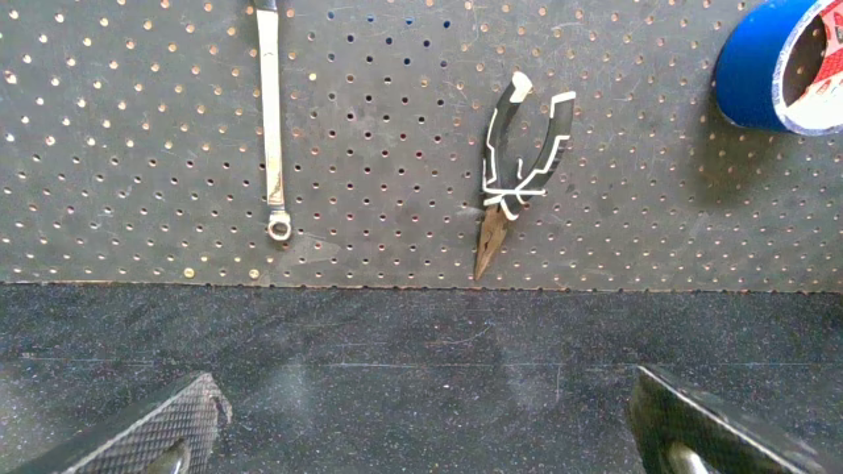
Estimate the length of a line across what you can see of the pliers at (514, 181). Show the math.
Real span: about 4.8 cm
Endpoints: (483, 168), (543, 194)
Span in pixels = sqrt((543 - 483)^2 + (194 - 168)^2) = 65 px
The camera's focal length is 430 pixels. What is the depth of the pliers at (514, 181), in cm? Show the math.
Depth = focal length * real span / span in pixels = 430 * 4.8 / 65 = 31.8 cm
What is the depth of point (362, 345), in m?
0.31
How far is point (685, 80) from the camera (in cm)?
31.5
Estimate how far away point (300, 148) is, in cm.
31.6
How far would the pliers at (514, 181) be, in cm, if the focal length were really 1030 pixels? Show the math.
Depth = focal length * real span / span in pixels = 1030 * 4.8 / 65 = 76.1 cm
